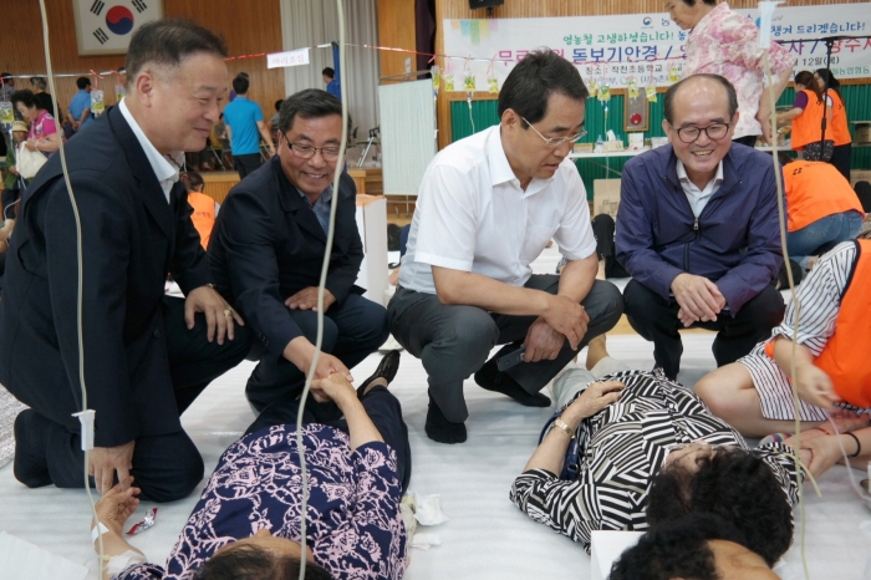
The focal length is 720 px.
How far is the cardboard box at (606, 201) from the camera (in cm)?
605.1
